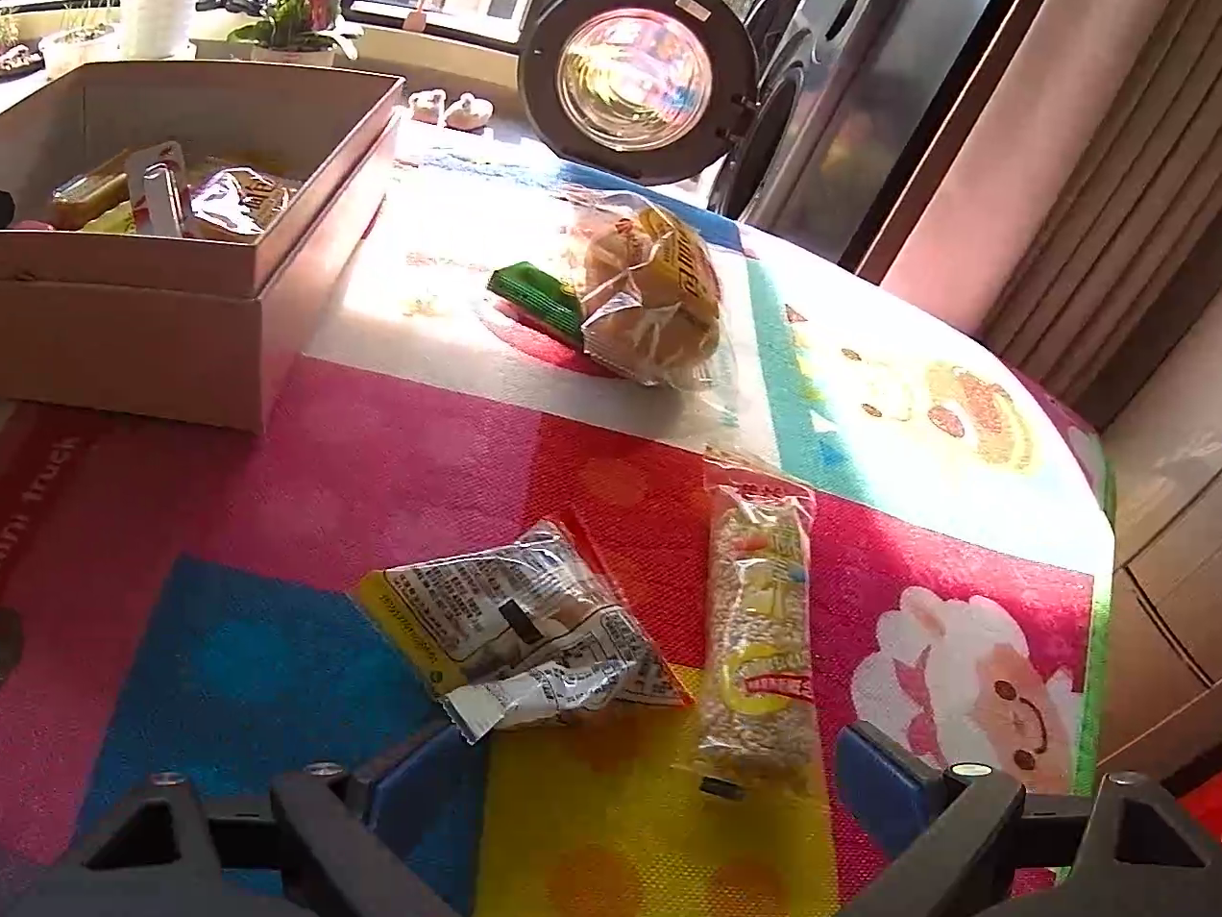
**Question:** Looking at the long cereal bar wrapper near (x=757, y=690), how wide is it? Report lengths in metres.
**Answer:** Around 0.030 meters.

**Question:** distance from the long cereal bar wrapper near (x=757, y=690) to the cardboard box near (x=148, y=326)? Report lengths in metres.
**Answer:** Around 0.210 meters.

